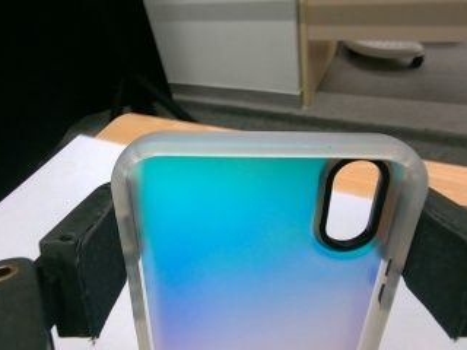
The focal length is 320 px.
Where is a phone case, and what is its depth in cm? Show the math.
Pixel: (244, 285)
Edges: (121, 240), (410, 240)
Span in the image = 410 - 121 = 289 px
True span ~ 7.1 cm
Distance = focal length * true span / span in the image = 320 * 7.1 / 289 = 7.9 cm
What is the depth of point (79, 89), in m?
1.394
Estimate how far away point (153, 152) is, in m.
0.068
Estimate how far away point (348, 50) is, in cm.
187.9
